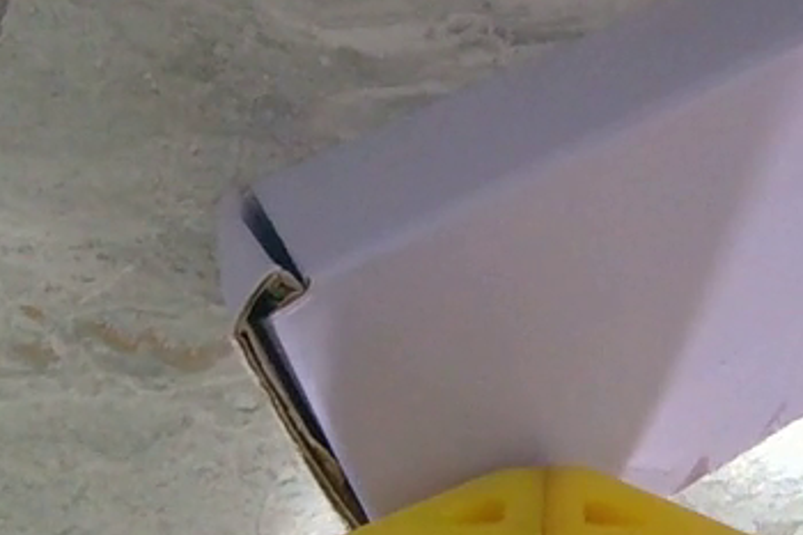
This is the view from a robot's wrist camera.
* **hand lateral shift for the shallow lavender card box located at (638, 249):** Right by 1.0 cm.
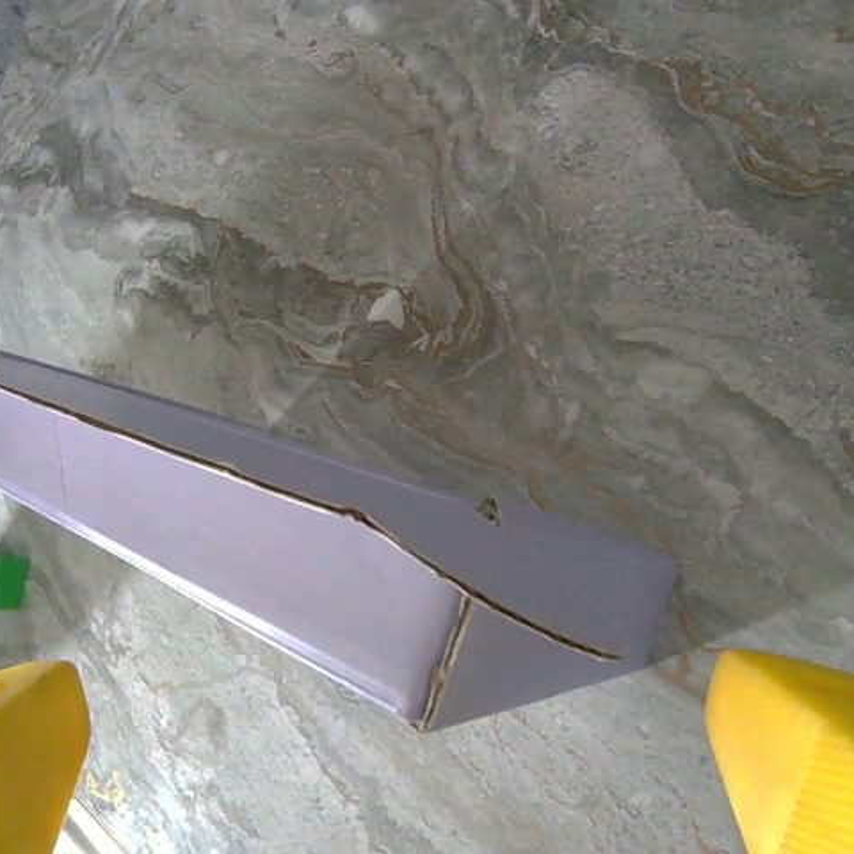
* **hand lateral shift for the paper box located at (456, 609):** Right by 1.0 cm.
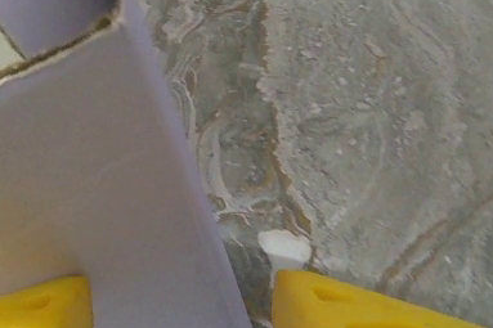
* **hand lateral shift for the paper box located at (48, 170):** Left by 1.9 cm.
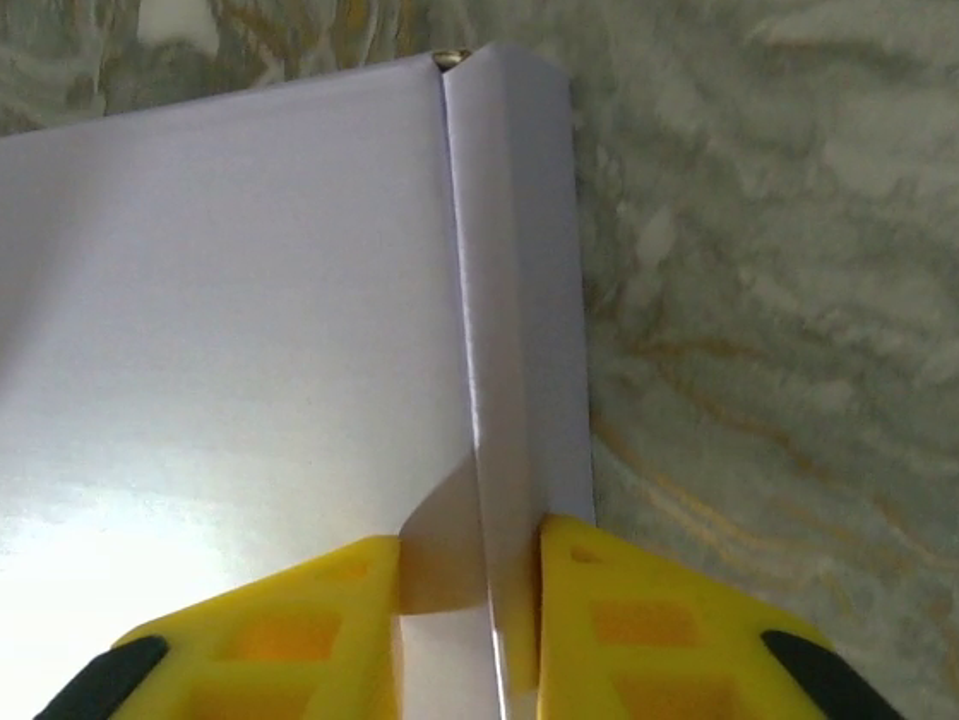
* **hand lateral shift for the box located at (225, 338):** Left by 3.5 cm.
